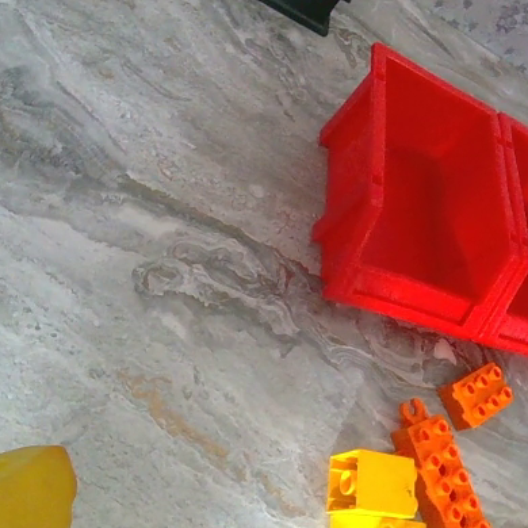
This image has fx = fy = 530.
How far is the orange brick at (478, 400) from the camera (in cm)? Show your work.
True span ≈ 3.1 cm
Edges: (466, 375), (487, 418)
Span in pixels = sqrt((487 - 466)^2 + (418 - 375)^2) = 48 px
Depth = focal length * true span / span in pixels = 530 * 3.1 / 48 = 34.2 cm
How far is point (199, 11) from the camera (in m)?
0.406
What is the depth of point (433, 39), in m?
0.575
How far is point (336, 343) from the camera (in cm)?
34.8
